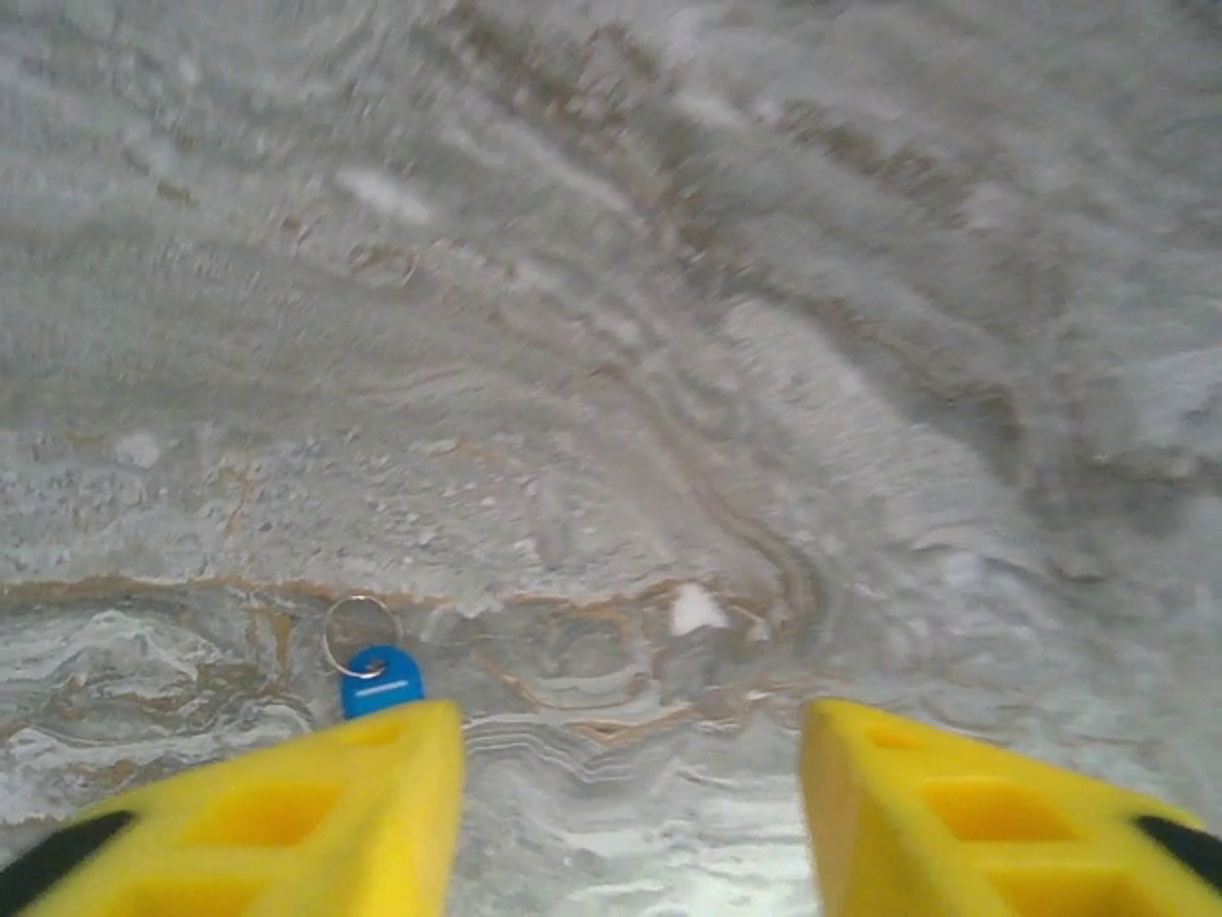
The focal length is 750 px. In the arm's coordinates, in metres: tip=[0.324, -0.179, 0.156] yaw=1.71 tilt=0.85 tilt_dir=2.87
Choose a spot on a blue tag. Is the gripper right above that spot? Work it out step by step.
Blue tag: pixel (396, 686)
Where the gripper would land: (427, 719)
Offset right in the image ≈ -0.011 m
Offset up in the image ≈ 0.010 m
Image right, in the arm's axes = (cos(yaw), sin(yaw)) = (cos(1.71), sin(1.71)) = (-0.139, 0.990)
Image up, in the arm's axes = (-sin(yaw), cos(yaw)) = (-0.990, -0.139)
Move = offset right × image right + offset up × image up = -0.011 × (-0.139, 0.990) + 0.010 × (-0.990, -0.139) = (-0.008, -0.012) m
New position = tip + move = (0.324, -0.179) + (-0.008, -0.012) = (0.316, -0.191) m
Length of the move = √((-0.008)² + (-0.012)²) = 0.014 m
Lined up (within 0.02 m)? 0.014 < 0.02, so yes
